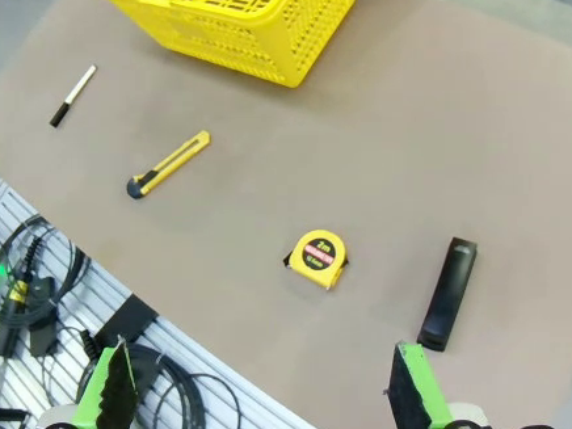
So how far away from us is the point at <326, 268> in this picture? 531 mm
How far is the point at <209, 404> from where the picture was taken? 677 mm
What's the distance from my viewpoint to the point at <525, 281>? 486 mm
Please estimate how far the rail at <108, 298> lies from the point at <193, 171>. 310 mm
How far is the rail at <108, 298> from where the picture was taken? 794 mm
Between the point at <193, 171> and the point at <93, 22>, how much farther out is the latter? 207 mm
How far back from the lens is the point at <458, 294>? 461 mm
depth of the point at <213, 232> 614 mm
